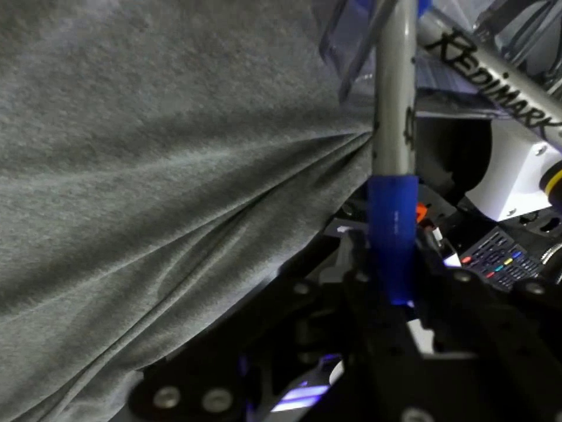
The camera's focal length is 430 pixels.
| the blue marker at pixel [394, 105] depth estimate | 0.142 m |
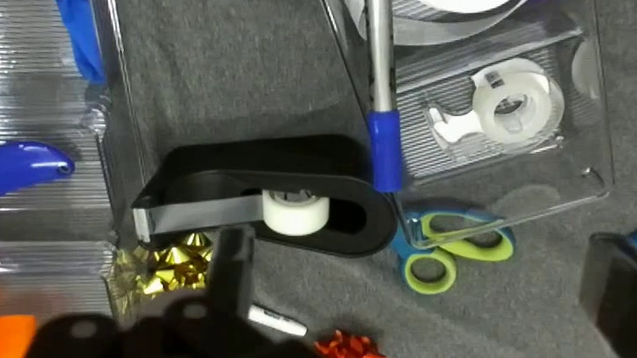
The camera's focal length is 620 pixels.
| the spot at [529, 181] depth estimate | 0.439 m |
